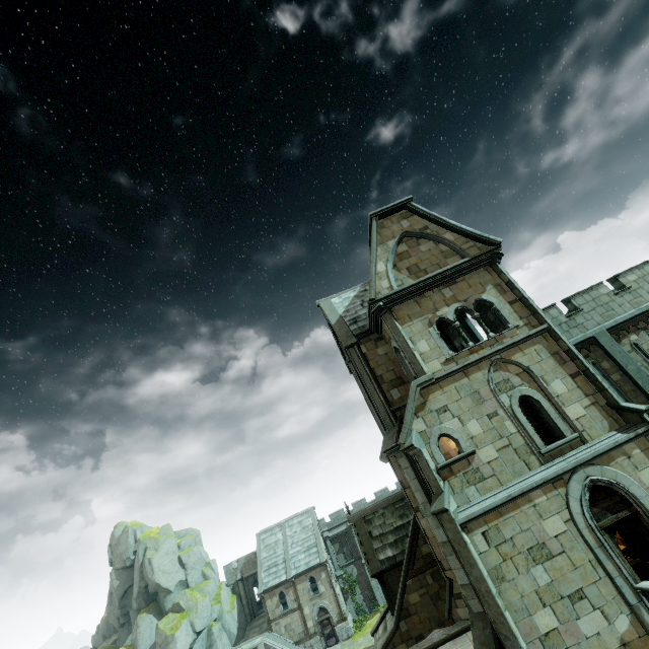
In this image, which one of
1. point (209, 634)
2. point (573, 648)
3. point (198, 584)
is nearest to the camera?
point (573, 648)

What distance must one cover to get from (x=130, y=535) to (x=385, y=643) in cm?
4592

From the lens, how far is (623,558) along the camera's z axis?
9.81 meters

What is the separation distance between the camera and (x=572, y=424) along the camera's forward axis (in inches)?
463

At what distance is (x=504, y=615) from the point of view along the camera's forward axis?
9398 mm

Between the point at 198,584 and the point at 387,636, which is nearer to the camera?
the point at 387,636

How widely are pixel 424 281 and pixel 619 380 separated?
9721mm

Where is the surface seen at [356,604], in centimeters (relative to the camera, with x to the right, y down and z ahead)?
(399, 3499, 4050)

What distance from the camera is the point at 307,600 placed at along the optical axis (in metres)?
38.0

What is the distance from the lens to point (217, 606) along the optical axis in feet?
131

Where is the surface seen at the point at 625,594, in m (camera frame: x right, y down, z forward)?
(8.68, 7.80, 9.37)

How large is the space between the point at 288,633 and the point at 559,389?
4288 cm

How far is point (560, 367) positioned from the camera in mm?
12680

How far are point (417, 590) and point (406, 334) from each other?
1502 cm

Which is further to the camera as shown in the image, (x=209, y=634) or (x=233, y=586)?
(x=233, y=586)

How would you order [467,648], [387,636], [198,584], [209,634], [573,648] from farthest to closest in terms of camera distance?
[198,584], [209,634], [387,636], [467,648], [573,648]

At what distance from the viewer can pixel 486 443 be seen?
38.8ft

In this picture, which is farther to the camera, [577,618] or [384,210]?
[384,210]

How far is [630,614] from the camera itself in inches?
363

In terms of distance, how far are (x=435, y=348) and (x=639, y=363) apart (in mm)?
9663

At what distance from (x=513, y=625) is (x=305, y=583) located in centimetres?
3756

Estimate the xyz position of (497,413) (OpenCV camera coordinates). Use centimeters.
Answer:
(653, 335, 1225)

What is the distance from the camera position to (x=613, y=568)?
966 cm
